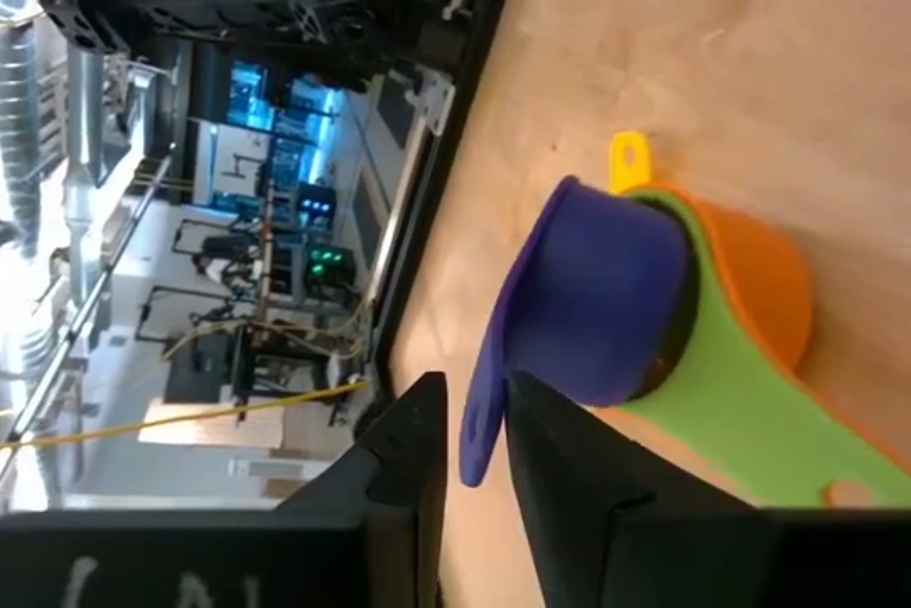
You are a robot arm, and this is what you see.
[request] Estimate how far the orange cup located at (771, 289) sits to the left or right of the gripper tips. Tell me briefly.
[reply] Roughly 9.7 centimeters to the right.
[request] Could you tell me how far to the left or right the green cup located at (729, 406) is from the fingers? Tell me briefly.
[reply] 7.5 centimeters to the right.
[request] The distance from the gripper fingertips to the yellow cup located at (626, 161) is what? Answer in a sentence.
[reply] I'd put it at 20.9 centimeters.
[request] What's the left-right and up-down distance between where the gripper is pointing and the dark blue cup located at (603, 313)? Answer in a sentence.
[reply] The move is 3.9 centimeters to the right and 0.2 centimeters up.
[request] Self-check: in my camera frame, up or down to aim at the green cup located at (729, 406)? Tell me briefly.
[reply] In the picture, down.
